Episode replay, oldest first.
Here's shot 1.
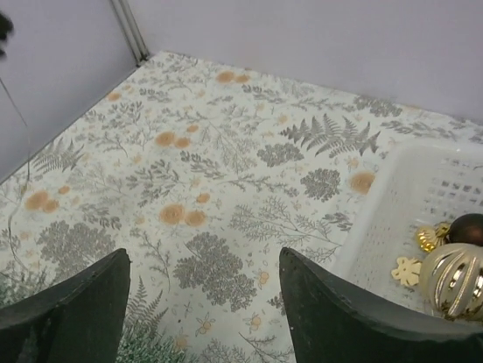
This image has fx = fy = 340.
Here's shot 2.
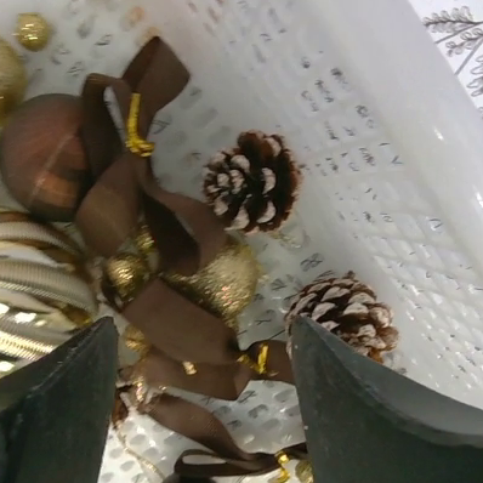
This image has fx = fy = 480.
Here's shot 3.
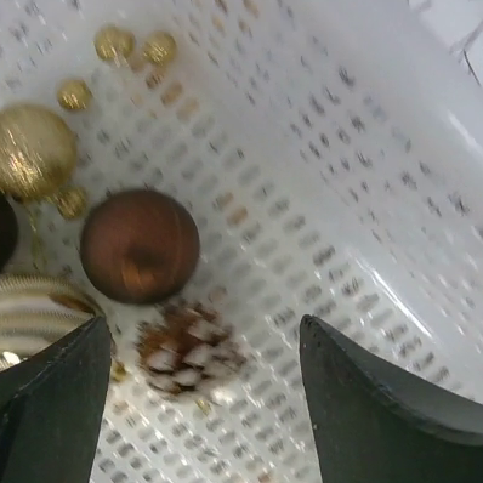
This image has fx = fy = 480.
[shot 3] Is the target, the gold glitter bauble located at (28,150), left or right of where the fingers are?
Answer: Left
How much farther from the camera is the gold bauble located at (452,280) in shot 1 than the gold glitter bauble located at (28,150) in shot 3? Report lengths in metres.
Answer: 0.131 m
